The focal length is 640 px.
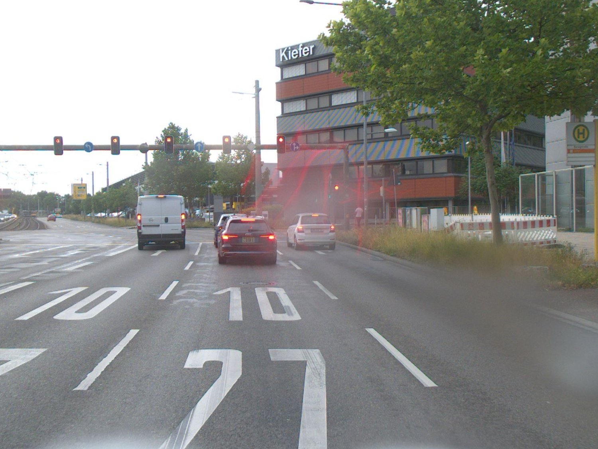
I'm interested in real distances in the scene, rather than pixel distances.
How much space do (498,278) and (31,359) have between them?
33.1ft

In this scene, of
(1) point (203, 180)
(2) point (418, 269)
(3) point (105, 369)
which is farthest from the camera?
(1) point (203, 180)

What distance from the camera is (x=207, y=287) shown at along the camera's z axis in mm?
13203

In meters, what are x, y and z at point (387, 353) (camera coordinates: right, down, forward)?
(0.98, 1.37, 7.21)

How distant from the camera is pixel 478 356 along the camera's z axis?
716cm

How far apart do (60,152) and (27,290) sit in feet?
87.3

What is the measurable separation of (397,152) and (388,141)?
1.54 m

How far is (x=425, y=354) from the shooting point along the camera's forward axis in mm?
7174

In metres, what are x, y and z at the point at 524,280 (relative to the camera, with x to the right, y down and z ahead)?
(4.57, 1.09, 13.26)

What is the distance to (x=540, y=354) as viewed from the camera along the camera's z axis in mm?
7342

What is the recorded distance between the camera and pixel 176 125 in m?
69.8

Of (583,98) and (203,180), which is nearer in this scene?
(583,98)

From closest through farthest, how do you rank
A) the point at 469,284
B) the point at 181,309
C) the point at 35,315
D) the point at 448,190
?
the point at 35,315 → the point at 181,309 → the point at 469,284 → the point at 448,190

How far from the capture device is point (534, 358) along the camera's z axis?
23.2ft

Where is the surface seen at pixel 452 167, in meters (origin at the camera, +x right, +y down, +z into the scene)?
(15.14, -5.43, 64.25)

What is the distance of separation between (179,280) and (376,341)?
732cm

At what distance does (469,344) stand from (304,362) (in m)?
2.23

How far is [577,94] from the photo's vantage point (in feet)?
53.8

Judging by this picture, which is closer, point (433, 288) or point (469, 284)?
point (433, 288)

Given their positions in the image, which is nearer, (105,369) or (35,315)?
(105,369)

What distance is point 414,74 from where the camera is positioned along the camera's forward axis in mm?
16691

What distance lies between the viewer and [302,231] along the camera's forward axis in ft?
85.2

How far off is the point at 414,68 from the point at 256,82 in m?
39.6
